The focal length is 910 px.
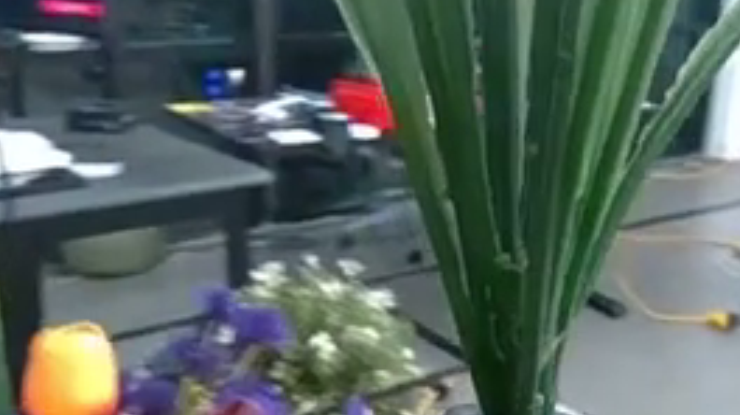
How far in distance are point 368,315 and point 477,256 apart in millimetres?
631

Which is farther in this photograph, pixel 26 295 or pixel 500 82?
pixel 26 295

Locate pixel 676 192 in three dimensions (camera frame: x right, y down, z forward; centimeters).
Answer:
(168.6, -8.2, 488.7)

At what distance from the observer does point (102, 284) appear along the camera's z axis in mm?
3271

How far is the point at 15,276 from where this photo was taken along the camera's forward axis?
117.8 centimetres

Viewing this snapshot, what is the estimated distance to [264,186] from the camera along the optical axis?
138.2 centimetres

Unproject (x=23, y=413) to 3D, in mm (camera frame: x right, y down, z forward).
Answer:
(-142, 86, 382)

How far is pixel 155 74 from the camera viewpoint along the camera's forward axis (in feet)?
12.320

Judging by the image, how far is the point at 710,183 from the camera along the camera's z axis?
16.424ft

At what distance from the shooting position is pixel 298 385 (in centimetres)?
69.1

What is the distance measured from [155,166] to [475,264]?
1.347 m

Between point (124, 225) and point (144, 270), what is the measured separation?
220.7cm

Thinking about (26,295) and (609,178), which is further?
(26,295)

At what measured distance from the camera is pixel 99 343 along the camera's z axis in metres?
0.382

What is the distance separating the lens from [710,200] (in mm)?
4732

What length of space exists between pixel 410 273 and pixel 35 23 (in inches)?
99.68

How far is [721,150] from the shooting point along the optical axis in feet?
17.501

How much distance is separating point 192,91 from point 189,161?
239.6 centimetres

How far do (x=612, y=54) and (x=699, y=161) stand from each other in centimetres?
570.2

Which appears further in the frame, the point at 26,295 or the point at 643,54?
the point at 26,295

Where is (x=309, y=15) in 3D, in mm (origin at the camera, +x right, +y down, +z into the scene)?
(-249, -827, 4086)
